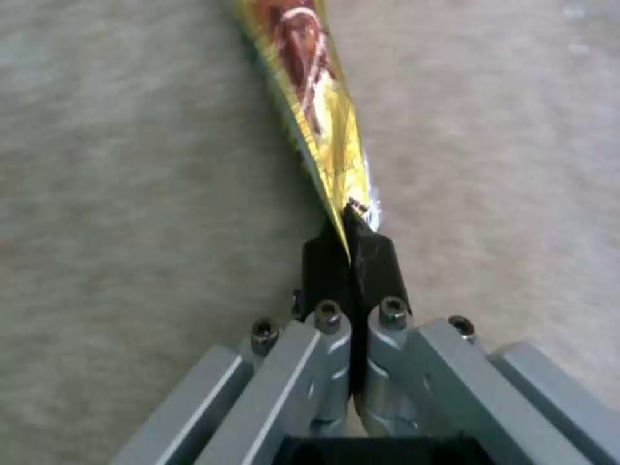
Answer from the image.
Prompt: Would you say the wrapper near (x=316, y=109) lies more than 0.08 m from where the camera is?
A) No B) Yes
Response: B) Yes

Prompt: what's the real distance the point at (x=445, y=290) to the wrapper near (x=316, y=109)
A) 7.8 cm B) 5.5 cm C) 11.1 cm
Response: A) 7.8 cm

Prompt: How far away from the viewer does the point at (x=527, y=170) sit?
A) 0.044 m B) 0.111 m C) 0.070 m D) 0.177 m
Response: D) 0.177 m

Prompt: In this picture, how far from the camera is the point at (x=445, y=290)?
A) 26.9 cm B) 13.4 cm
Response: B) 13.4 cm

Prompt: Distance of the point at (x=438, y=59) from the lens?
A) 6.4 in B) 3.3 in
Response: A) 6.4 in

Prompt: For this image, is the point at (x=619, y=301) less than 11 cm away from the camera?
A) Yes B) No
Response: B) No

